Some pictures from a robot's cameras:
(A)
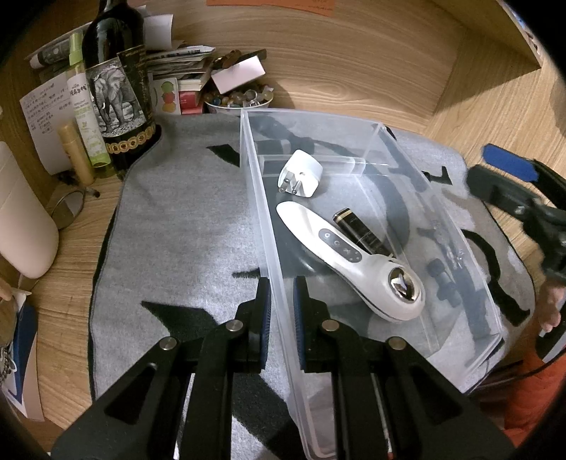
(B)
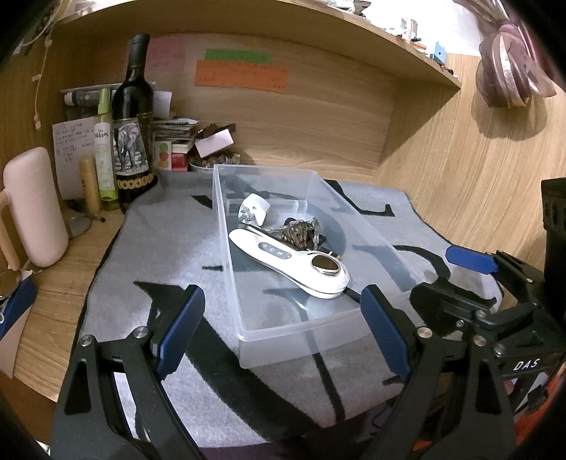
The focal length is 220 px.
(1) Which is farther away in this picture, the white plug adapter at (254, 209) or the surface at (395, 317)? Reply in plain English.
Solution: The white plug adapter at (254, 209), I'd say.
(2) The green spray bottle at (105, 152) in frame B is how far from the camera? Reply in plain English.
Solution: Maybe 245 mm.
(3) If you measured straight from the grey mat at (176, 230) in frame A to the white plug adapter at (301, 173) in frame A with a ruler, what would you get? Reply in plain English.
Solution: Estimated: 127 mm.
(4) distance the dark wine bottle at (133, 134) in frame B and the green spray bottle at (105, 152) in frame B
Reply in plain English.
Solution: About 78 mm apart.
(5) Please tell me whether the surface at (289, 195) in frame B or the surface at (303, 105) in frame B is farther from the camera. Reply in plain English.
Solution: The surface at (303, 105) in frame B is deeper.
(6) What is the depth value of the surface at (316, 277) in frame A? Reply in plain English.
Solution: It's 175 mm away.
